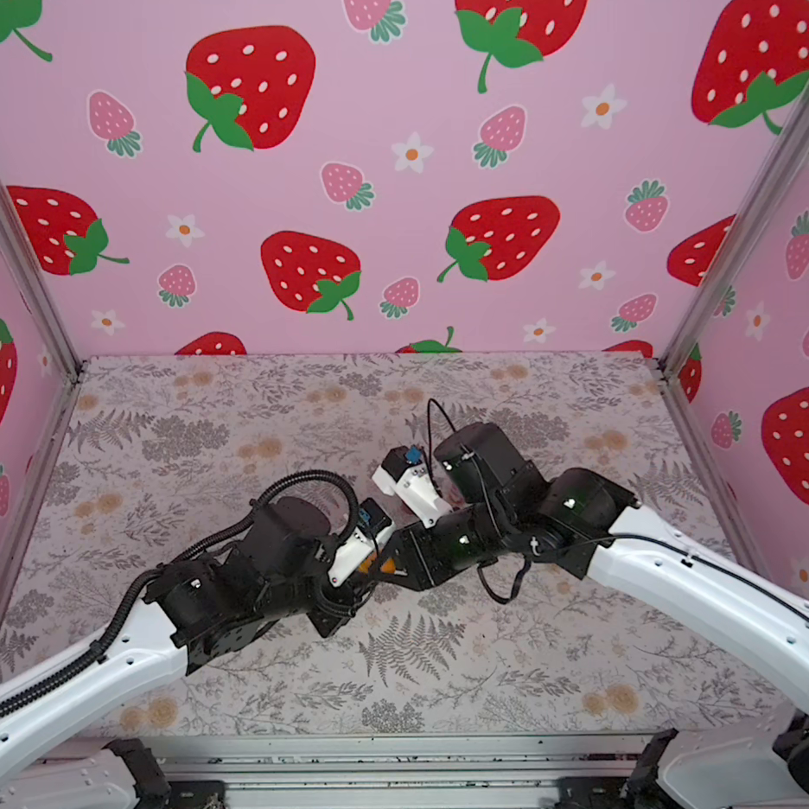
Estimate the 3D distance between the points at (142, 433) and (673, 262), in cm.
98.6
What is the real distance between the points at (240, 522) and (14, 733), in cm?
23.6
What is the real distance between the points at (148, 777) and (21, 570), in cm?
44.4
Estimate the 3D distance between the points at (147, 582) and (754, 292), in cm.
108.2
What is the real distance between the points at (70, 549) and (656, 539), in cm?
83.5
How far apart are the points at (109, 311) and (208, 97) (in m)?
0.451
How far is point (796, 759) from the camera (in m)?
0.451
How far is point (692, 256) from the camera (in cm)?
109.2
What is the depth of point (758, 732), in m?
0.527
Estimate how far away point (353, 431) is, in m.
1.134
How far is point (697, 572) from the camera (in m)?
0.474
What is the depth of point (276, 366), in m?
1.238
